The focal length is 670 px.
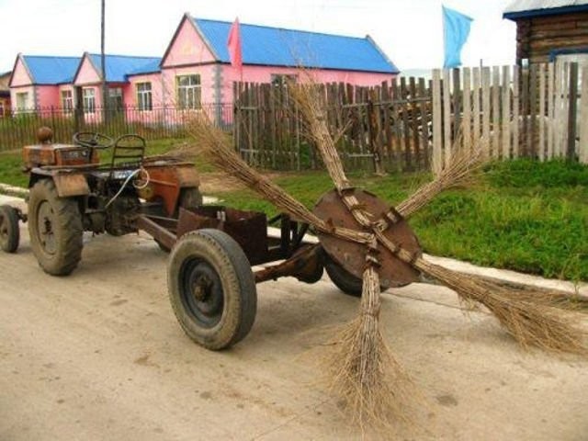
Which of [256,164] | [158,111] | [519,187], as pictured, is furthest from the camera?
[158,111]

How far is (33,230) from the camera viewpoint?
21.5 feet

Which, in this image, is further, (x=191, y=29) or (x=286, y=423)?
(x=191, y=29)

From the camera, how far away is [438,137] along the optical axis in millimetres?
10664

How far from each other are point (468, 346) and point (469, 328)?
36 cm

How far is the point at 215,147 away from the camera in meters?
4.54

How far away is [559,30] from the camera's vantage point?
14148 mm

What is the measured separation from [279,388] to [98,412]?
0.99 m

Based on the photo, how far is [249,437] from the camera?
10.6 feet

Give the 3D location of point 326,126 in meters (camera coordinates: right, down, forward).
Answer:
(0.24, -0.70, 4.98)

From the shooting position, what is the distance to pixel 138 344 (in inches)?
180

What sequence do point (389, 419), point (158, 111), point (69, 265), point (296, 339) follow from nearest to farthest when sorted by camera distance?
point (389, 419)
point (296, 339)
point (69, 265)
point (158, 111)

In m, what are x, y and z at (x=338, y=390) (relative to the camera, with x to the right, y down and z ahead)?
(0.23, 0.88, 3.47)

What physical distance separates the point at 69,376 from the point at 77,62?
4527cm

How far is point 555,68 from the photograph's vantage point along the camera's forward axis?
31.9 feet

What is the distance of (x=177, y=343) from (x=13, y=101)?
45.4 metres

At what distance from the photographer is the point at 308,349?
4383 millimetres

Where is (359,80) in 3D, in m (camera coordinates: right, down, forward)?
(3.37, -7.19, 34.31)

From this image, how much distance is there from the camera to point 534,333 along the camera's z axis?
4203 mm

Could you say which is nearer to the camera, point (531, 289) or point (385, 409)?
point (385, 409)

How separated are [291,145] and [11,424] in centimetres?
996

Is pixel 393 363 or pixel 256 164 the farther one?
pixel 256 164

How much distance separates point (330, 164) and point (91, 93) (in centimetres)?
3735
